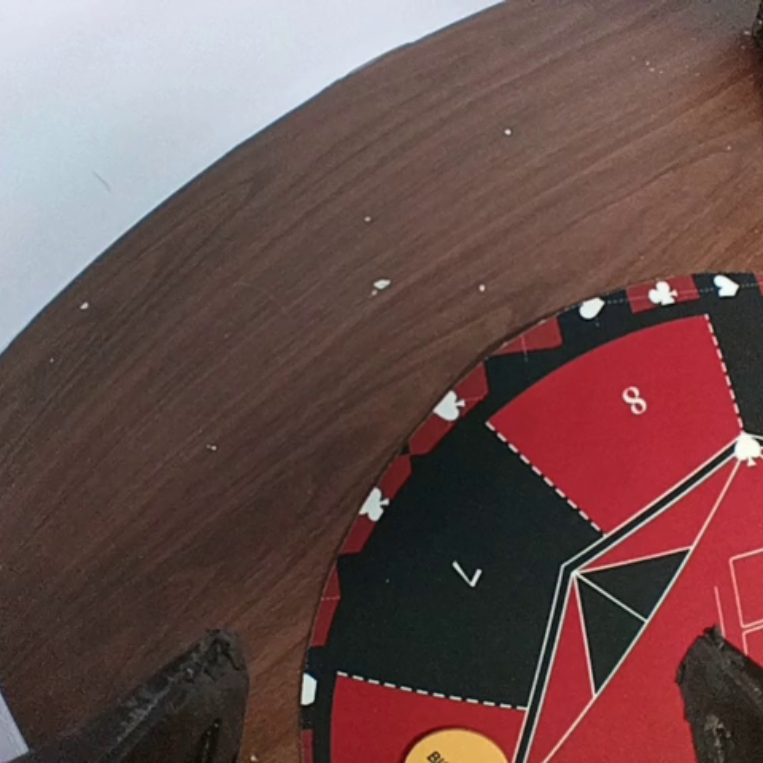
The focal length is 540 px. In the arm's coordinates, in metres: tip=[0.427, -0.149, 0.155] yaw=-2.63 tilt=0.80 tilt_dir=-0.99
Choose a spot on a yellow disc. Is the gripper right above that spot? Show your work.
Yellow disc: pixel (452, 746)
Spot straight below the gripper: (489, 626)
Gap right in the image ≈ -0.017 m
Gap up in the image ≈ -0.057 m
Image right, in the arm's axes = (cos(yaw), sin(yaw)) = (cos(-2.63), sin(-2.63)) = (-0.872, -0.490)
Image up, in the arm's axes = (-sin(yaw), cos(yaw)) = (0.490, -0.872)
Move = gap right × image right + gap up × image up = -0.017 × (-0.872, -0.490) + (-0.057) × (0.490, -0.872) = (-0.013, 0.058) m
Goal = tip + move = (0.427, -0.149) + (-0.013, 0.058) = (0.414, -0.091) m
Length of the move = √((-0.013)² + 0.058²) = 0.059 m
Lined up (within 0.02 m)? 0.059 ≥ 0.02, so no
